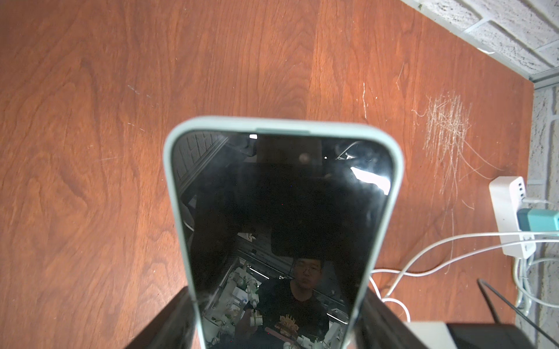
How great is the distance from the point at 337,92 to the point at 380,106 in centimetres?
8.4

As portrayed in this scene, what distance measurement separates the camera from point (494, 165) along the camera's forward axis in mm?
422

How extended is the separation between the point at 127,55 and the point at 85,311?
253mm

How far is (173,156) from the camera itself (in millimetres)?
63

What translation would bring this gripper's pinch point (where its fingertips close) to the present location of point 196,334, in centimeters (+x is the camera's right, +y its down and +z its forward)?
(-8.1, 9.8, 10.2)

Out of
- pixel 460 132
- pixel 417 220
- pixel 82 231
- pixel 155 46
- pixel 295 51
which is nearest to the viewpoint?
pixel 82 231

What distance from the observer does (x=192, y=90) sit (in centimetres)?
23.1

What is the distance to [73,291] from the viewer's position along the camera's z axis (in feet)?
0.644

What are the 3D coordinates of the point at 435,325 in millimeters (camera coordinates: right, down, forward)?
(71, 62, 87)

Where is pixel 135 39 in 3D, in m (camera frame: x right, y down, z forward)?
(-0.153, -0.141, 0.213)

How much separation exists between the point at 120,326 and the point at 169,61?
0.911ft

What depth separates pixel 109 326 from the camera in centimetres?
20.6

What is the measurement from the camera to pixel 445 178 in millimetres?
372

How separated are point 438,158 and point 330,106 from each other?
0.796 feet

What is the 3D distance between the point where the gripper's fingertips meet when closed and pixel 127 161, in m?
0.208

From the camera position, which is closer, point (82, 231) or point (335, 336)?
point (335, 336)

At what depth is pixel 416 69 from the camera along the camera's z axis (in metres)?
0.348

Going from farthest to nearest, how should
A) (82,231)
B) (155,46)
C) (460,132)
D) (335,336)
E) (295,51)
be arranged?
(460,132), (295,51), (155,46), (82,231), (335,336)

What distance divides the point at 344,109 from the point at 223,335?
0.973 ft

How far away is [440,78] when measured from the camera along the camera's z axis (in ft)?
1.205

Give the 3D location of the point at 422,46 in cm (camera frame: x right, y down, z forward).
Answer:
(26.4, -22.2, 35.2)

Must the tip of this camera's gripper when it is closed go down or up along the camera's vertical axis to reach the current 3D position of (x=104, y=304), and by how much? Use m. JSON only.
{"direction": "down", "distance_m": 0.073}

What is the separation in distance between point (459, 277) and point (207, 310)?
20.01 inches

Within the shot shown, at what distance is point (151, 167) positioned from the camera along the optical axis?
218mm

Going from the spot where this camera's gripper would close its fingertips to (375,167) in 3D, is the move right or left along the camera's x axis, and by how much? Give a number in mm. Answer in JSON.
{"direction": "right", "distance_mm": 31}

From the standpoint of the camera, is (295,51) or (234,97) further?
(295,51)
